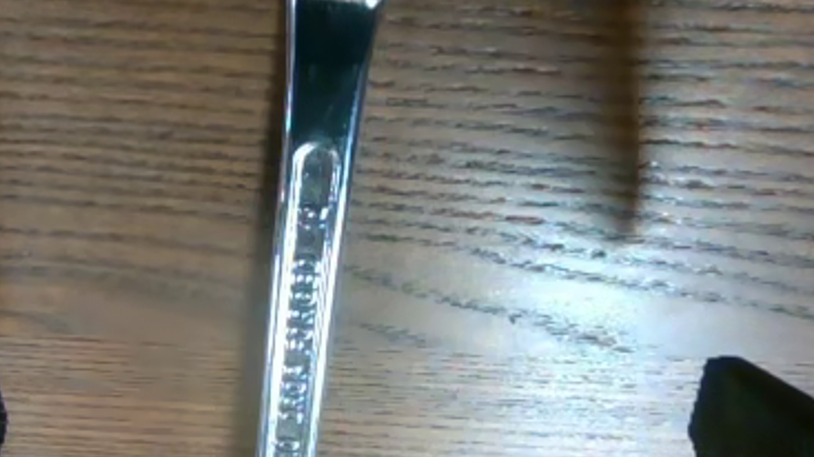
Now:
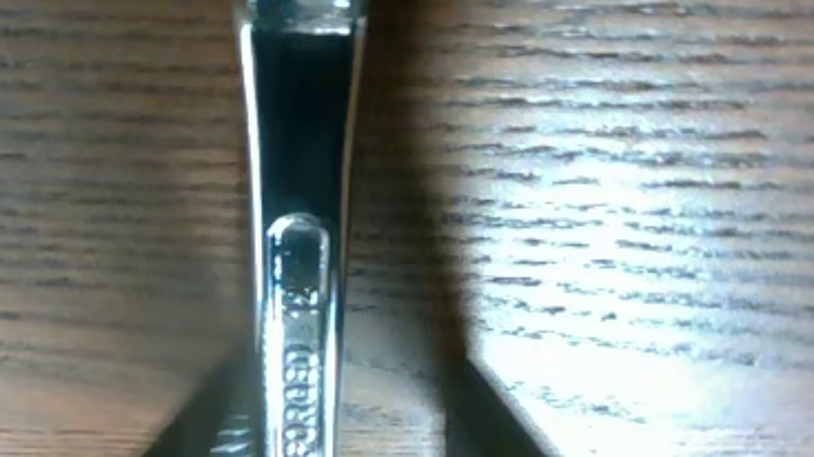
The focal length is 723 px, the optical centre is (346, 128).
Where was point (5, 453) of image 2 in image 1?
[94, 361]
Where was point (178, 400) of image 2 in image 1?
[242, 316]
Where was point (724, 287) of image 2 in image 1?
[693, 231]
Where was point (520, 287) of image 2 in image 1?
[527, 225]
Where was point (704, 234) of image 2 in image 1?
[675, 185]
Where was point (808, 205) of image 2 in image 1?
[758, 163]
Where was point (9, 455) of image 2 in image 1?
[98, 364]
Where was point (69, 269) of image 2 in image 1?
[168, 198]
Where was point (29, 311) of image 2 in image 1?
[131, 233]
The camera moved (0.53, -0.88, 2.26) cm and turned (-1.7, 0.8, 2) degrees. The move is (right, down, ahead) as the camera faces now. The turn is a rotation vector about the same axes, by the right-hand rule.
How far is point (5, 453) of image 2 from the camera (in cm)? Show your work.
Same point in image 1: (94, 361)
Lens distortion: small
Corrected for the turn = (94, 361) rotated by (1.7, -0.8, -2) degrees = (93, 347)
Parallax in y = 347 - 453 = -106 px
Pixels from centre = 347 - 128 = 219 px
Depth = (focal length * move down - pixels from centre * move ahead) / parallax = (723 * (-0.88) - 219 * 2.26) / (-106) = (-636.24 - 494.94) / (-106) = -1131.18 / (-106) = 10.7 cm
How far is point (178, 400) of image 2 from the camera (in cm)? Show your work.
Same point in image 1: (242, 316)
Lens distortion: small
Corrected for the turn = (242, 316) rotated by (1.7, -0.8, -2) degrees = (239, 297)
Parallax in y = 297 - 400 = -103 px
Pixels from centre = 297 - 128 = 169 px
Depth = (focal length * move down - pixels from centre * move ahead) / parallax = (723 * (-0.88) - 169 * 2.26) / (-103) = (-636.24 - 381.94) / (-103) = -1018.18 / (-103) = 9.9 cm
